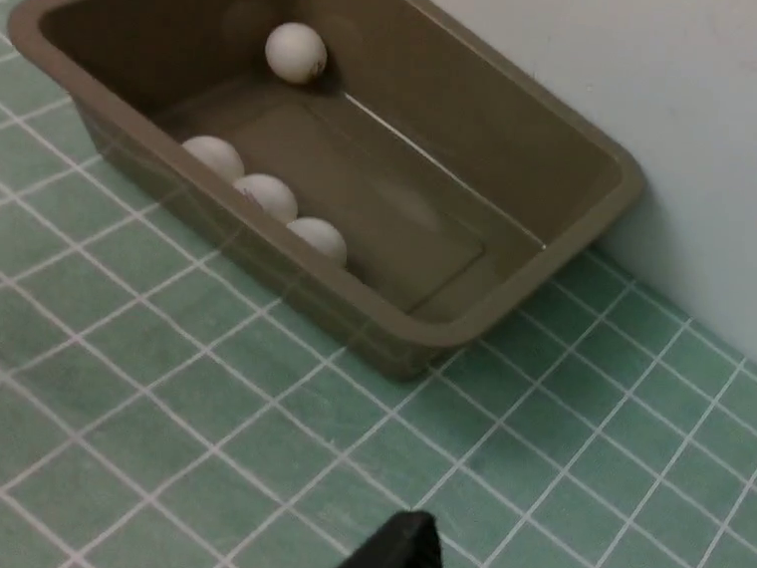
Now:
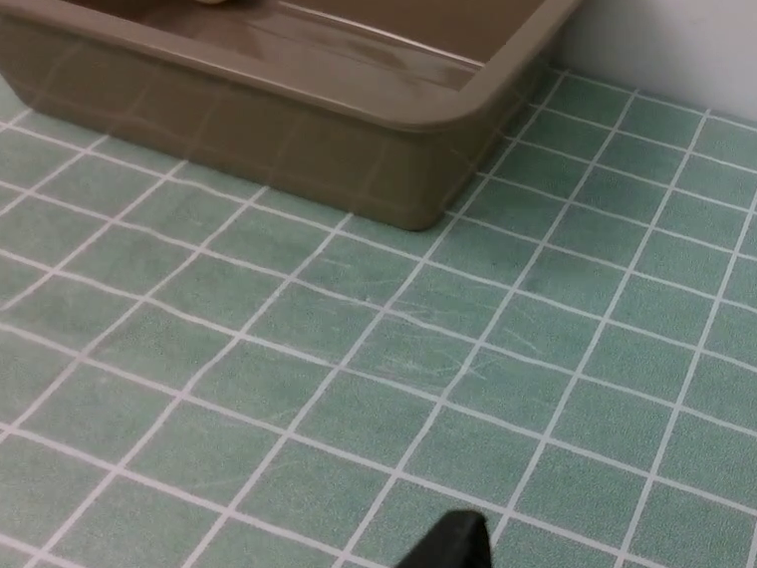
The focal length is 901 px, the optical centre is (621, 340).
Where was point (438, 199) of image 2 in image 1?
[425, 356]
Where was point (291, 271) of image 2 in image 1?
[276, 394]
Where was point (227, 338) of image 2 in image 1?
[203, 449]
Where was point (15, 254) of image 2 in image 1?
[48, 311]
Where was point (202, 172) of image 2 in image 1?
[229, 267]
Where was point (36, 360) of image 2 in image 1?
[37, 429]
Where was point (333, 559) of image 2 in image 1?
out of view
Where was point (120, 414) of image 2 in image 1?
[92, 503]
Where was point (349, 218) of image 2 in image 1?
[342, 352]
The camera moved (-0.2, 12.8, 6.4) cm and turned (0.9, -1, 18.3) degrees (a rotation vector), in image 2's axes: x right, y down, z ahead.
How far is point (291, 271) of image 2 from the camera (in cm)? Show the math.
In image 1: (276, 394)
Lens distortion: small
Corrected for the turn = (276, 394) rotated by (-0.9, 1, -18.3) degrees = (329, 510)
Shift in y = 510 − 271 = 239 px
Pixels from centre = 510 − 340 = 170 px
Depth = (focal length × move down − pixels from centre × move ahead) / shift = (901 × 12.8 − 170 × 6.4) / 239 = (11532.8 − 1088) / 239 = 10444.8 / 239 = 43.7 cm
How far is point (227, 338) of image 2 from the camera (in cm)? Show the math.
In image 1: (203, 449)
Lens distortion: small
Corrected for the turn = (203, 449) rotated by (-0.9, 1, -18.3) degrees = (278, 585)
Shift in y = 585 − 338 = 247 px
Pixels from centre = 585 − 340 = 245 px
Depth = (focal length × move down − pixels from centre × move ahead) / shift = (901 × 12.8 − 245 × 6.4) / 247 = (11532.8 − 1568) / 247 = 9964.8 / 247 = 40.3 cm
